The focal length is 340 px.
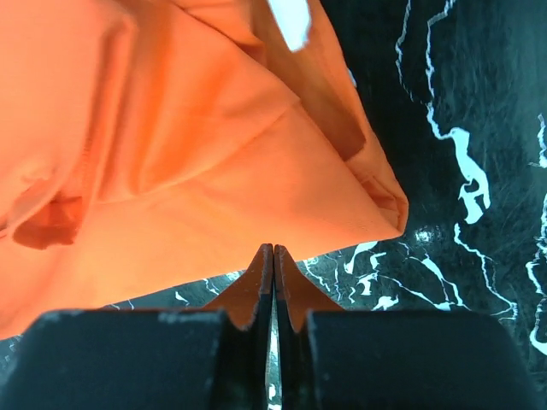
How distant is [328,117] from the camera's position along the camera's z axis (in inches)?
6.25

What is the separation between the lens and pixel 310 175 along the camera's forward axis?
6.26 inches

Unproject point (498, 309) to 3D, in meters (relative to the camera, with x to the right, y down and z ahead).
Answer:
(0.130, 0.059, 0.194)

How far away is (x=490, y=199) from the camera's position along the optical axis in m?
0.165

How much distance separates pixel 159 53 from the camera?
0.152 meters

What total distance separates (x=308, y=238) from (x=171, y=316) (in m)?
0.143

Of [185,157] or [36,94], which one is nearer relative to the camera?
[185,157]

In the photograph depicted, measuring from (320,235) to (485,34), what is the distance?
110mm

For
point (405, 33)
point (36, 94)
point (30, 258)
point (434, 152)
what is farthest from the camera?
point (30, 258)

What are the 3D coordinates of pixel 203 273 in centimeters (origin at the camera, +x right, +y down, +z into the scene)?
(-5.0, 4.4, 22.8)

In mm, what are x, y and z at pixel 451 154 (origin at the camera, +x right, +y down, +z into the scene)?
(84, -26, 159)

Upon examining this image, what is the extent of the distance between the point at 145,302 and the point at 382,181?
8.60 inches

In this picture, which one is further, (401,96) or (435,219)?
(435,219)

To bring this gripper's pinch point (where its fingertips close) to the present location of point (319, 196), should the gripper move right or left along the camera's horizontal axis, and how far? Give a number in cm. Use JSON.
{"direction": "right", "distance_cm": 2.2}

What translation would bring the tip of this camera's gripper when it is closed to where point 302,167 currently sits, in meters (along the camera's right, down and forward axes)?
(0.014, -0.039, 0.010)

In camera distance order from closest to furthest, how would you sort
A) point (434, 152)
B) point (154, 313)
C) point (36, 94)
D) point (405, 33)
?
point (154, 313) < point (405, 33) < point (434, 152) < point (36, 94)

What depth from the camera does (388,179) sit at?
16.0 centimetres

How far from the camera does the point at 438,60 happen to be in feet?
0.467

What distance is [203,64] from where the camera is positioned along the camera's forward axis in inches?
5.95

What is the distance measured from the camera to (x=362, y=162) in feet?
0.513

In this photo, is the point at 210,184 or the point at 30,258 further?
the point at 30,258

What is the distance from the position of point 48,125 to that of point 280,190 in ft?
0.495

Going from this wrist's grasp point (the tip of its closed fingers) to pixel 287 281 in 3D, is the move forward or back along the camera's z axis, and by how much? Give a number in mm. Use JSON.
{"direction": "back", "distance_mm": 49}

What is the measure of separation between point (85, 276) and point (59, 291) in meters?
0.042

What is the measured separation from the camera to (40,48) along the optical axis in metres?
0.177

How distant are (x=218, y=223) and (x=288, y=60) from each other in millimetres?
93

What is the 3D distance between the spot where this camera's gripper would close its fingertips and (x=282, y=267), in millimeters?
36
